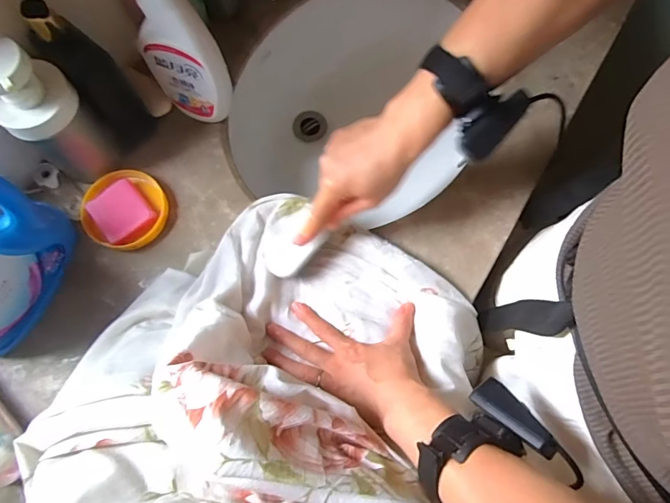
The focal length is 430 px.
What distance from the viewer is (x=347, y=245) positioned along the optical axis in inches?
20.22

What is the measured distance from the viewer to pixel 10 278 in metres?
0.438

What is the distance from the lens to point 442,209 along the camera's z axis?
544 mm

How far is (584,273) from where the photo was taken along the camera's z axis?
30.4cm

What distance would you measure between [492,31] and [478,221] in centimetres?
24.6

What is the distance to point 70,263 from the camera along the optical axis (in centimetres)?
52.6

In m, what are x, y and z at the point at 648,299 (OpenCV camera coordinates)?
(0.152, 0.023, 0.208)

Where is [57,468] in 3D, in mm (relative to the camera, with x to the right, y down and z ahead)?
(-237, 185, 365)

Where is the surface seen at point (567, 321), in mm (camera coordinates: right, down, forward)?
(180, 55, 334)

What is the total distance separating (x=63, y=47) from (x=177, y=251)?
0.795ft

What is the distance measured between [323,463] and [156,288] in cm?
26.4

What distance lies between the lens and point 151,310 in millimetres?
458

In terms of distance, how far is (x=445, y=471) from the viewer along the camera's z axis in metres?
0.324

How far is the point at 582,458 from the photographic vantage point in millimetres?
385

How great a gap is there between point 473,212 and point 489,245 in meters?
0.047

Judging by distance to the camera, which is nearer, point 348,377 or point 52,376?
point 348,377

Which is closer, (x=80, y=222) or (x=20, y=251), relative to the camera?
(x=20, y=251)

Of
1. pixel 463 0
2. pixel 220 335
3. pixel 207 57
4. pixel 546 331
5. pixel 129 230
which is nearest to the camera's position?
pixel 546 331

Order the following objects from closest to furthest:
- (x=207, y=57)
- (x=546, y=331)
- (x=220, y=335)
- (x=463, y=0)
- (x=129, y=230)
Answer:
(x=546, y=331) → (x=220, y=335) → (x=207, y=57) → (x=129, y=230) → (x=463, y=0)

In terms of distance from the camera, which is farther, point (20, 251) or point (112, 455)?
point (20, 251)

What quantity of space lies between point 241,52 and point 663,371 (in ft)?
1.963

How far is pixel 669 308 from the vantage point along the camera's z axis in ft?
0.633

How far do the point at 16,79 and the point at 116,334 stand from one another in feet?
0.853
